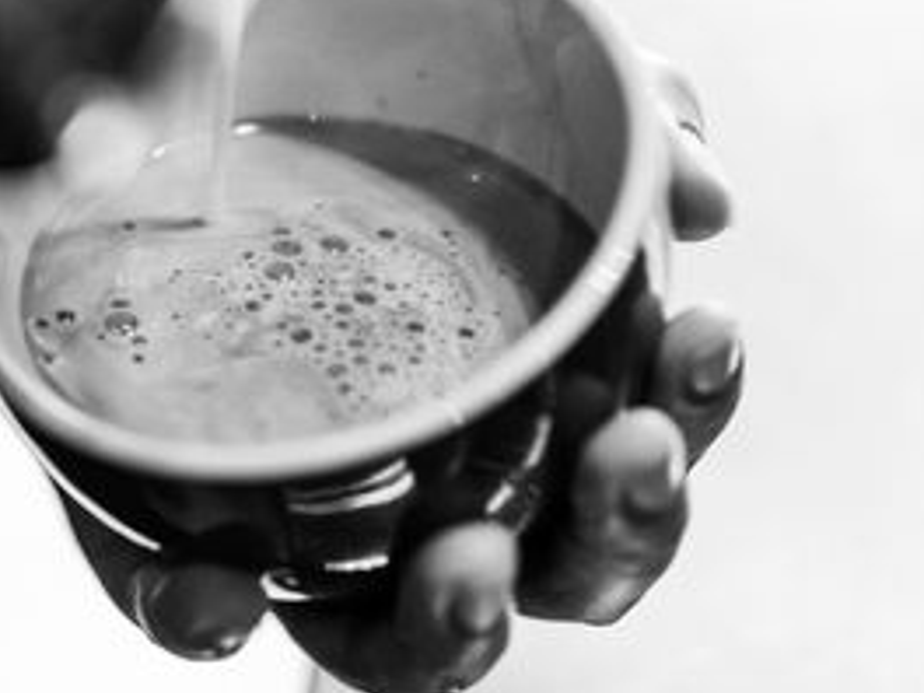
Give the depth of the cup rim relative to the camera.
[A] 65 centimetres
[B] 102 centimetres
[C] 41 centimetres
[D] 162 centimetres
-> C
